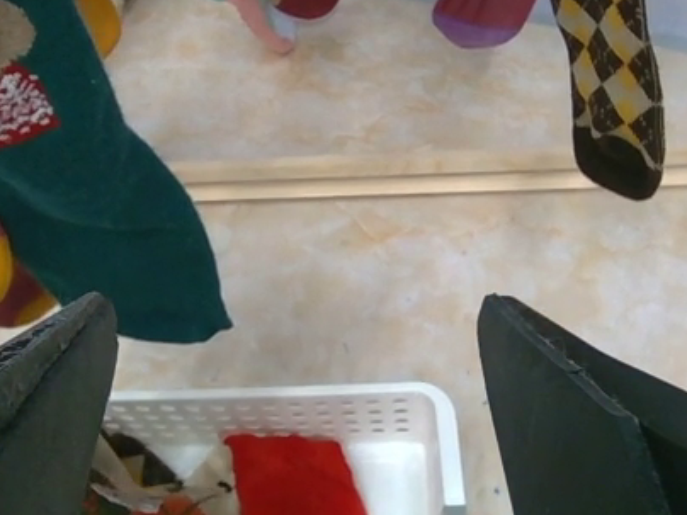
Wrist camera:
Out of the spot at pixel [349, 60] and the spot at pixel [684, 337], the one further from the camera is the spot at pixel [349, 60].
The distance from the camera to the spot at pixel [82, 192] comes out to 9.4 inches.
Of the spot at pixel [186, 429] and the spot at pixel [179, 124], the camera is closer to the spot at pixel [186, 429].
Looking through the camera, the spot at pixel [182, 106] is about 25.1 inches away.
